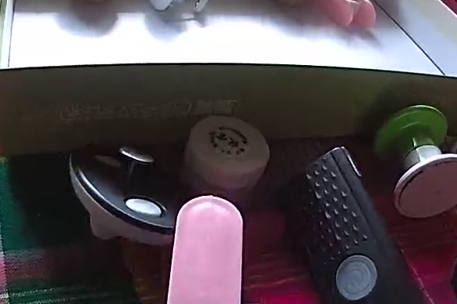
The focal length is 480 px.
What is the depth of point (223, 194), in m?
0.153
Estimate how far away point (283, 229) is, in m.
0.160
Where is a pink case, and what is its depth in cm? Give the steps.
Location: (204, 281)
Endpoints: (169, 284), (241, 290)
Apparent size = sqrt((241 - 169)^2 + (290 - 284)^2) = 72 px
Physical size ≈ 1.7 cm
Depth = focal length * physical size / apparent size = 480 * 1.7 / 72 = 11.3 cm
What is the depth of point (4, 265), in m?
0.133
